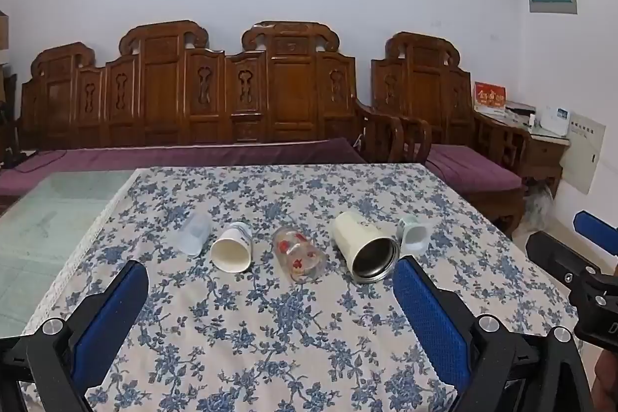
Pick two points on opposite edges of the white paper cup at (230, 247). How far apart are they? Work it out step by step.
True size ≈ 7.0 cm
Opposite edges: (211, 247), (251, 247)
Size in the image = 251 - 211 = 40 px
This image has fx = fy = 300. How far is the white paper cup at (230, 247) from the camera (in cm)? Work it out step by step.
Depth = focal length * true size / size in the image = 300 * 7.0 / 40 = 52.5 cm
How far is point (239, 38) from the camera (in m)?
1.55
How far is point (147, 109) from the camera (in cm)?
156.3
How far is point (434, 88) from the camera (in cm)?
159.2
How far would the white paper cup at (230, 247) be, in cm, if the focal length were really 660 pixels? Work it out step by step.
Depth = focal length * true size / size in the image = 660 * 7.0 / 40 = 115.5 cm
